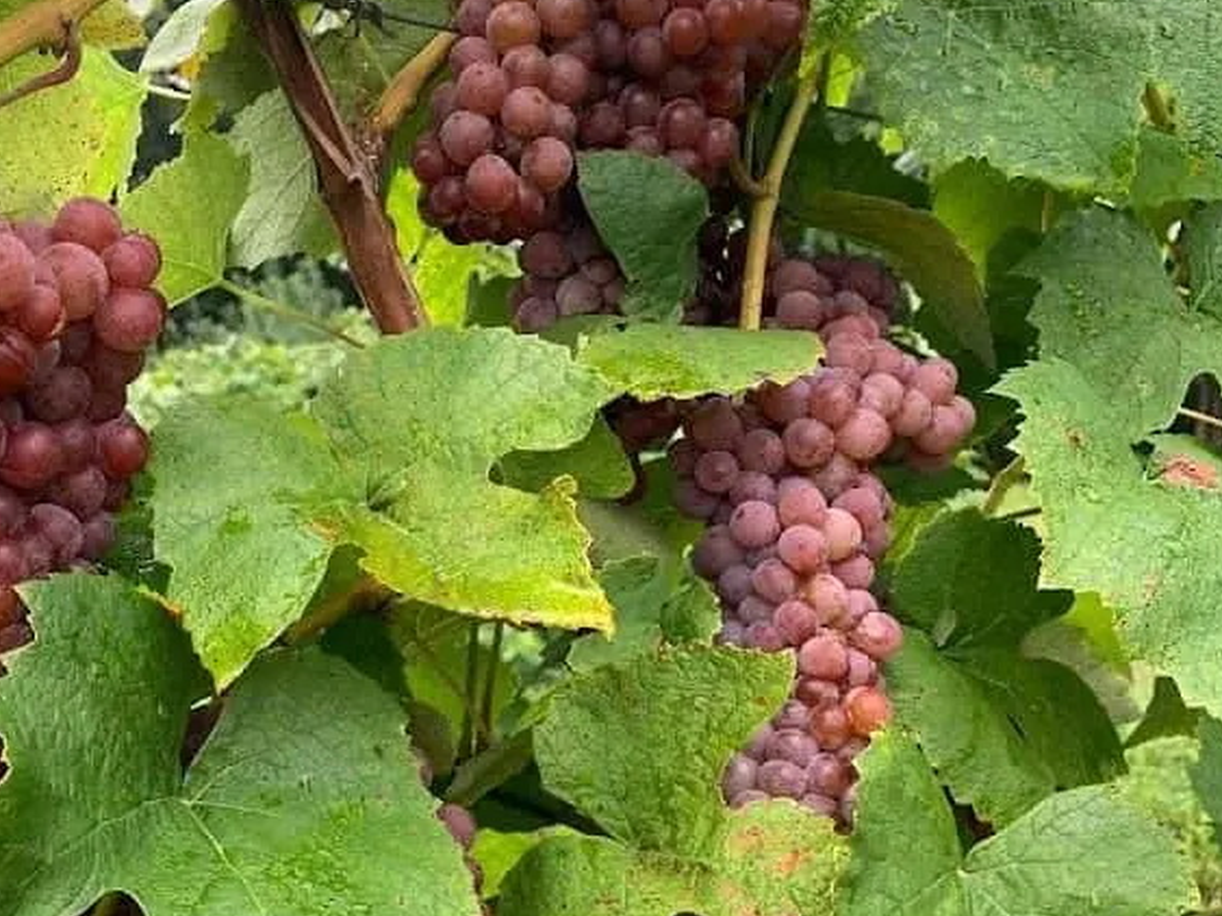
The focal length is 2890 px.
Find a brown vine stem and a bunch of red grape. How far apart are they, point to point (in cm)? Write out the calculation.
Brown vine stem: at (771, 202), depth ≈ 98.2 cm
Bunch of red grape: at (815, 519), depth ≈ 92.0 cm
Gap in the image plane ≈ 10.7 cm
Depth gap = 98.2 - 92.0 = 6.2 cm
Straight-line distance = √(gap in the image plane² + depth gap²) = √(10.7² + 6.2²) = 12.4 cm
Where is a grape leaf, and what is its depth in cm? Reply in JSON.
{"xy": [378, 491], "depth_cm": 85.8}
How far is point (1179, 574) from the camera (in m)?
0.907
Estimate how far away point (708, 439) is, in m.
0.947
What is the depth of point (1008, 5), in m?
0.943
